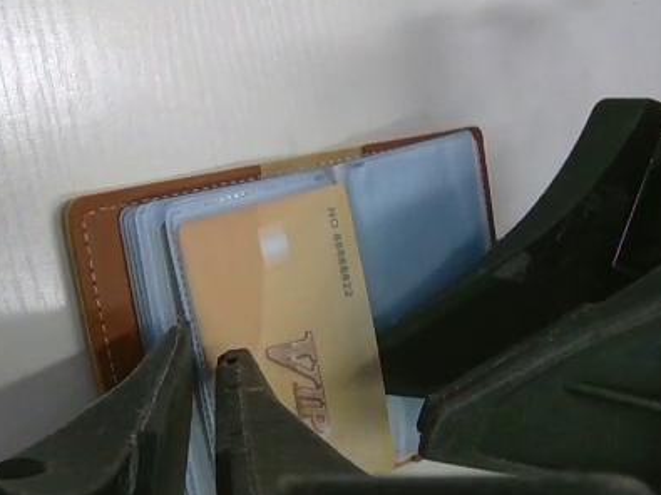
Prompt: If the tan-gold credit card at pixel (273, 266) stays put and the wallet at pixel (419, 199) is nudged so they separate, which way is the wallet at pixel (419, 199) nudged, left or right, as the camera sees it?
[A] left
[B] right
Response: B

Prompt: Leave the rightmost of the two items and take the other. Which one gets taken, the wallet at pixel (419, 199) or the tan-gold credit card at pixel (273, 266)?
[A] the tan-gold credit card
[B] the wallet
Response: A

